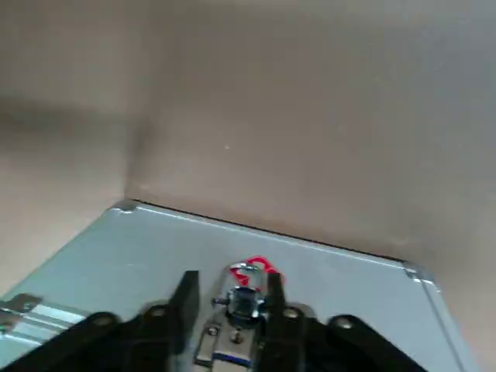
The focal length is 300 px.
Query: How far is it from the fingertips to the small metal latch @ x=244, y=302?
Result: 0.010 m
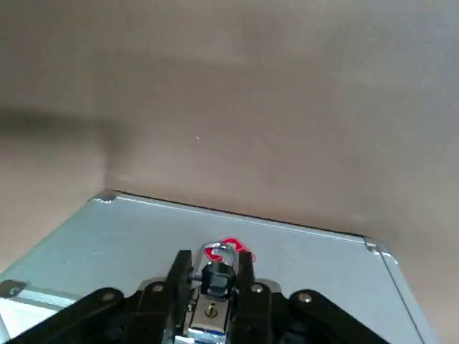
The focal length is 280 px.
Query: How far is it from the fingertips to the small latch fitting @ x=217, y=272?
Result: 0.024 m
